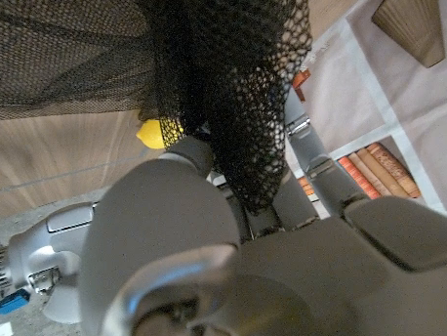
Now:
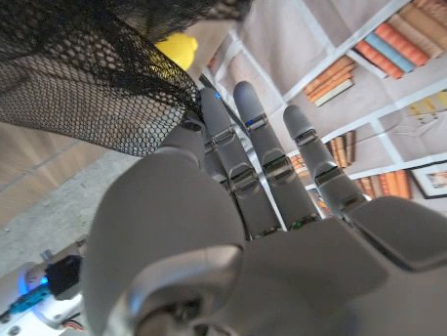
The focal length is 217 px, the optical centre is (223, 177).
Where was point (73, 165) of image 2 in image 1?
[55, 193]
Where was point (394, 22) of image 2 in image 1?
[353, 159]
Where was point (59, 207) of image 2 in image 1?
[26, 227]
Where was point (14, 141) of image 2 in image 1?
out of view
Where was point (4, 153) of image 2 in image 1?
out of view
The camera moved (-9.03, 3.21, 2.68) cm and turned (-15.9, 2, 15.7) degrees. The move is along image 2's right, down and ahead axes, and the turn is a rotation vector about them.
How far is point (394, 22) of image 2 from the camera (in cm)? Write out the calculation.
In image 1: (353, 159)
Lens distortion: small, but non-square pixels can throw off triangulation
Estimated depth ≈ 38.4 cm
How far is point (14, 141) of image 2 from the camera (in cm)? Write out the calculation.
In image 1: out of view, so can't triangulate
Estimated depth ≈ 29.8 cm
